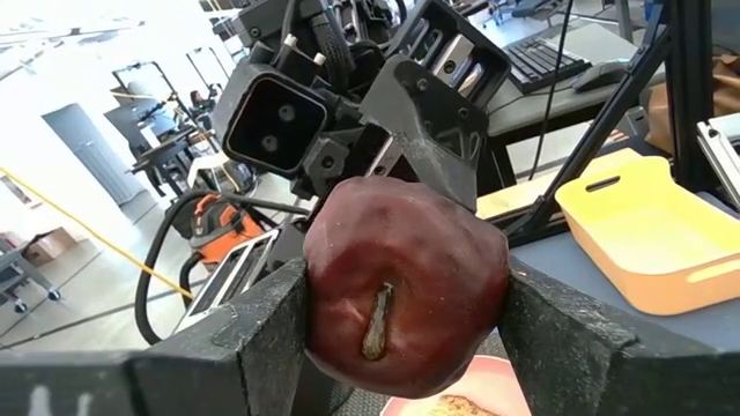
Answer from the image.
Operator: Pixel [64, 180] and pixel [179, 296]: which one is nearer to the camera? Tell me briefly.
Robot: Pixel [179, 296], I think.
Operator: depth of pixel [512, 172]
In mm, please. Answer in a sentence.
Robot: Its depth is about 773 millimeters.
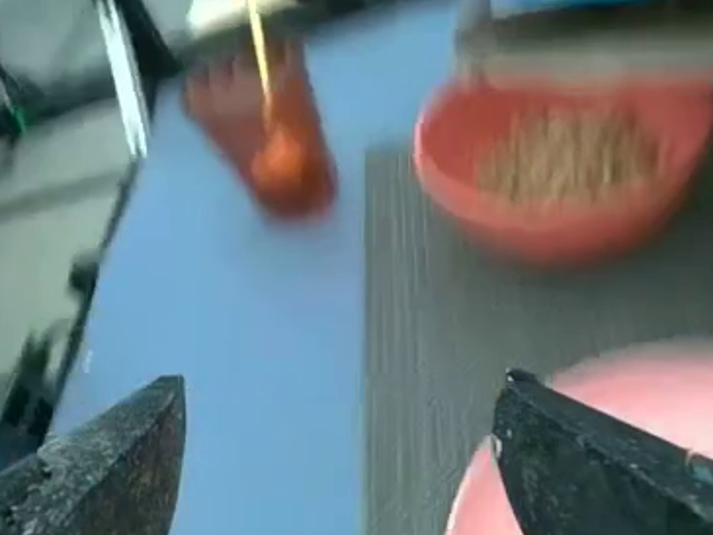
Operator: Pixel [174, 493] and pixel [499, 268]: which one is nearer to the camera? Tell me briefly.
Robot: Pixel [174, 493], I think.
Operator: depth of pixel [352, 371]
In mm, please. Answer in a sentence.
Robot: Its depth is about 376 millimeters.
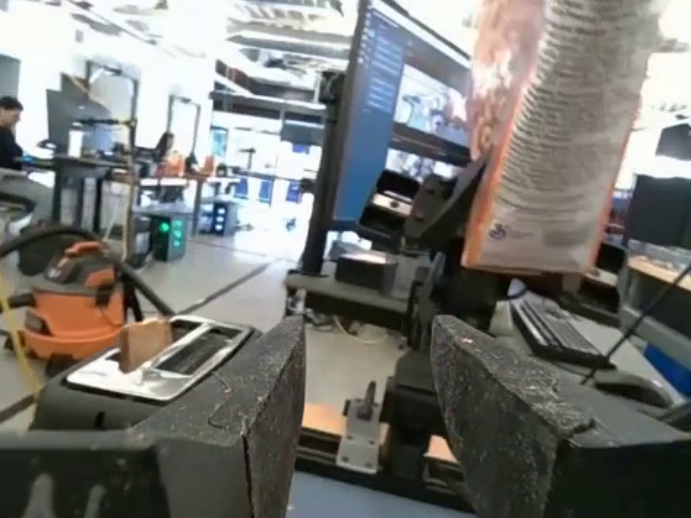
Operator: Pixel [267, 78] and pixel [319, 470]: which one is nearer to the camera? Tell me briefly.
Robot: Pixel [319, 470], I think.
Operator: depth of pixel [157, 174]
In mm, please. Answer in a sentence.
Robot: Its depth is about 4635 millimeters.
